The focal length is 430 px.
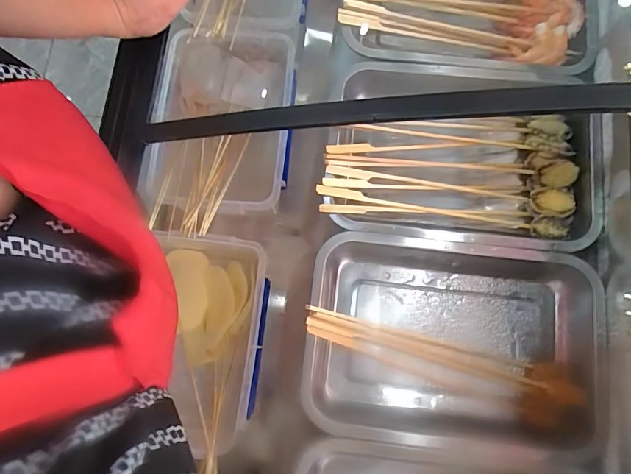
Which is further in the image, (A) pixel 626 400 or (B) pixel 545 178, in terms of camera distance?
(B) pixel 545 178

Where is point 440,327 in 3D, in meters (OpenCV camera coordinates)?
(0.148, 0.106, 0.505)

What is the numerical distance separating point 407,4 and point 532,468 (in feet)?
1.805

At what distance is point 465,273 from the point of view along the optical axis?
512mm

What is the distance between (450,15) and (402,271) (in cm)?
32.6

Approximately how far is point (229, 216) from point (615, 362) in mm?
505

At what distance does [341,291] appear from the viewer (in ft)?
1.683

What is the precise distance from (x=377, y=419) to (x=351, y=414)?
0.100 feet

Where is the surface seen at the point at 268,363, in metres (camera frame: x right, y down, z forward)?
(-0.075, 0.203, 0.684)

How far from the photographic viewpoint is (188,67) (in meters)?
0.609

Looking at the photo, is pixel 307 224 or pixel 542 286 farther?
pixel 307 224

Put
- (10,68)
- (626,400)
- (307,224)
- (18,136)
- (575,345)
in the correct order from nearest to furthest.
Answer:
(18,136) < (10,68) < (626,400) < (575,345) < (307,224)

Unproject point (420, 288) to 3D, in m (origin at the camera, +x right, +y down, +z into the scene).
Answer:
(0.126, 0.061, 0.513)

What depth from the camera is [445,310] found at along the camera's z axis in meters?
0.507

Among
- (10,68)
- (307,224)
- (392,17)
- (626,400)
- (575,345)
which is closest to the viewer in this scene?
(10,68)

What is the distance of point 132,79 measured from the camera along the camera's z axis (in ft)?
1.592

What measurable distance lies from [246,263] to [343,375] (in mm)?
201

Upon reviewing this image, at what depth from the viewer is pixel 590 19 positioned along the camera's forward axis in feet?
1.682

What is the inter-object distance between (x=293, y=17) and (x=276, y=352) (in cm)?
49.9

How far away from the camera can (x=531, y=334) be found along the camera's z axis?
50.0 centimetres

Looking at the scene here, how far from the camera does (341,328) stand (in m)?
0.459

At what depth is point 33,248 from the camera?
0.785ft

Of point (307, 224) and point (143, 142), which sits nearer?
point (143, 142)
